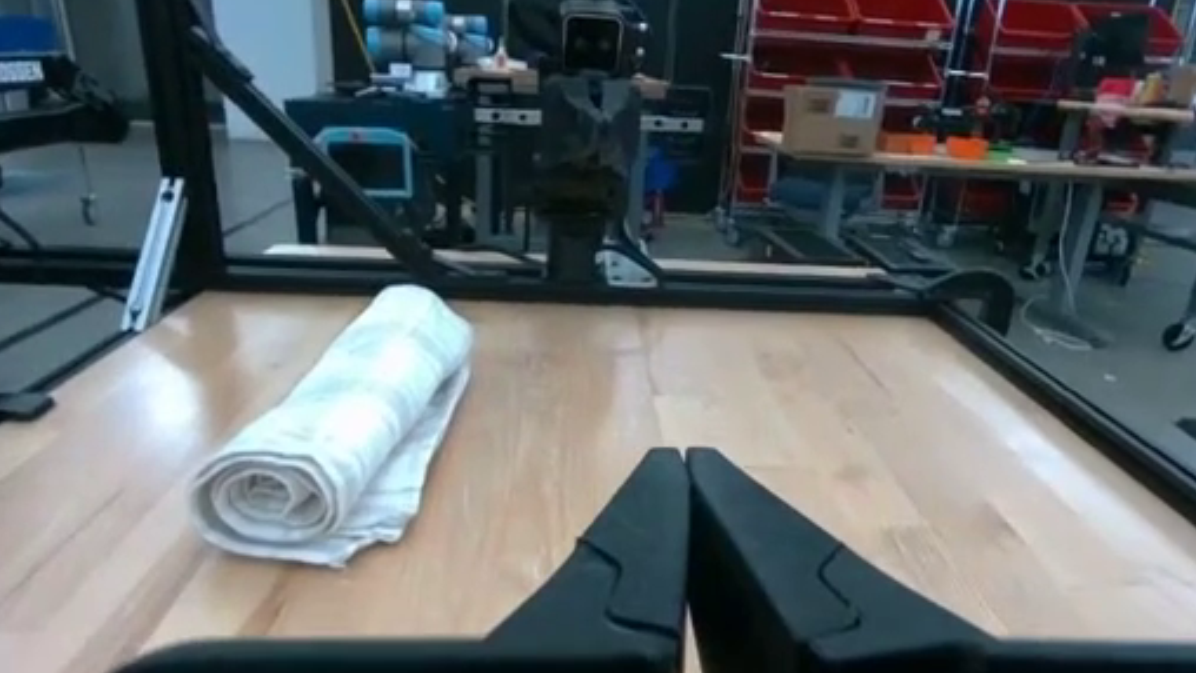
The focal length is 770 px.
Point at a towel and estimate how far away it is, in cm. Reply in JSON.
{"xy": [311, 485], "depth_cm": 36.2}
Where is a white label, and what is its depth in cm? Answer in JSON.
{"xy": [855, 100], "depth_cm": 280.7}
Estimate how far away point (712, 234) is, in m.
3.950
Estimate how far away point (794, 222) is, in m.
3.588
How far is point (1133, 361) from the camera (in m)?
3.026
